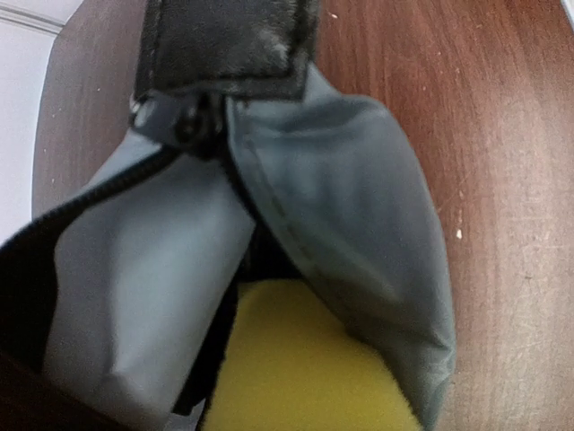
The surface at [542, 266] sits 0.09 metres from the camera.
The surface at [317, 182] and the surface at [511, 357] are 0.11 metres apart.
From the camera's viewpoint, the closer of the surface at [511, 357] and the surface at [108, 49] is the surface at [511, 357].
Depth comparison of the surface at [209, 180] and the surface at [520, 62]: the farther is the surface at [520, 62].
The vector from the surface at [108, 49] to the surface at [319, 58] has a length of 0.27 metres.
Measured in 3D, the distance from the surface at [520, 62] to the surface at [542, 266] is 0.09 metres.
